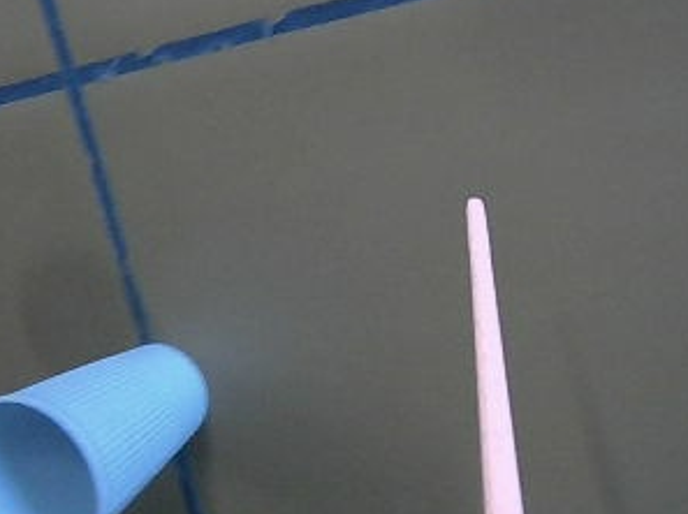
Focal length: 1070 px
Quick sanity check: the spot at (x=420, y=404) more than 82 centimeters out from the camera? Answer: no
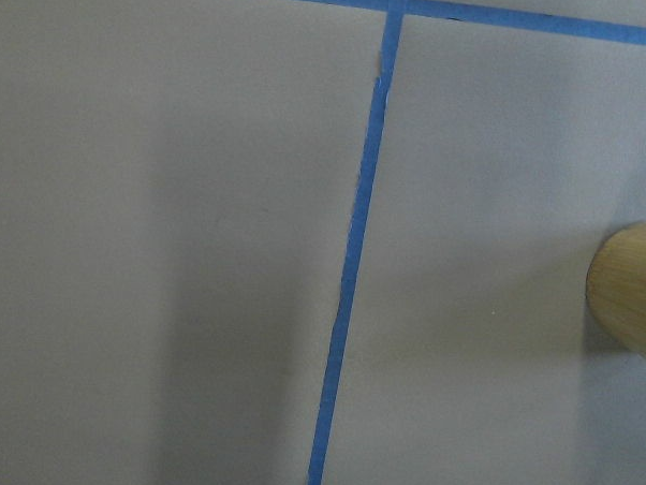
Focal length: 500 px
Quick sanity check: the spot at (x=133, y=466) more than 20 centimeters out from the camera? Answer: yes
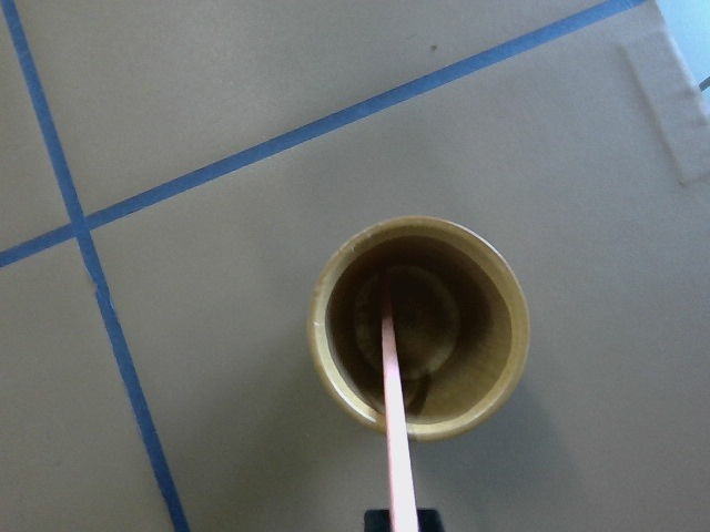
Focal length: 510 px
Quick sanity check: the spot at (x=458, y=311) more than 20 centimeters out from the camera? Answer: yes
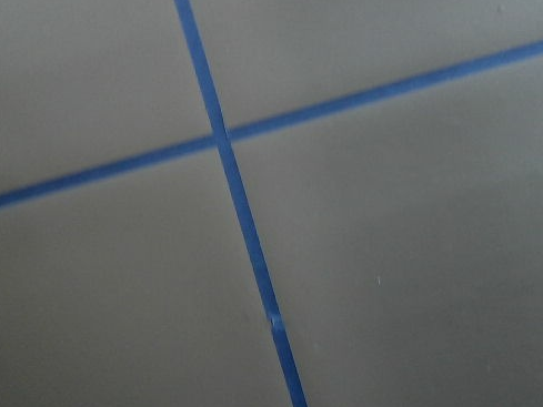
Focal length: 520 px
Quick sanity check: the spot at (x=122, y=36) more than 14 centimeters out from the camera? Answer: yes
